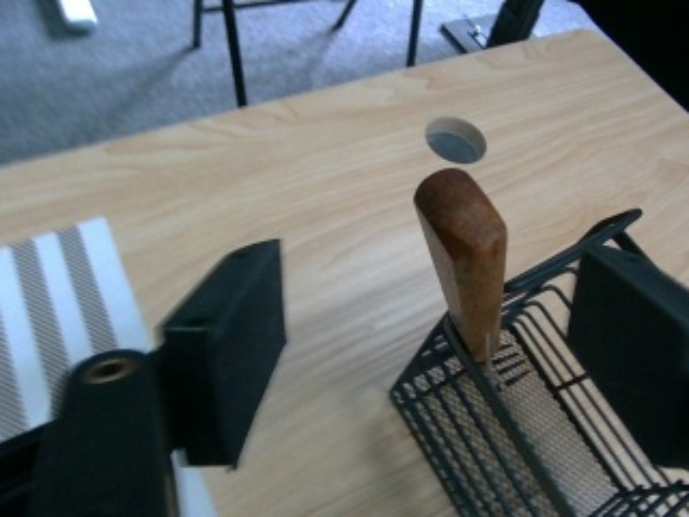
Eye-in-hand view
Give an estimate of the distance between the surface at <156, 362> and the wooden handle located at <461, 259>.
=> 4.7cm
Could you check which is nearer to the camera, the surface at <522, 85> or the surface at <629, 272>?
=> the surface at <629, 272>
Would you say the wooden handle located at <461, 259> or the surface at <588, 472> is farther from the camera?
=> the surface at <588, 472>
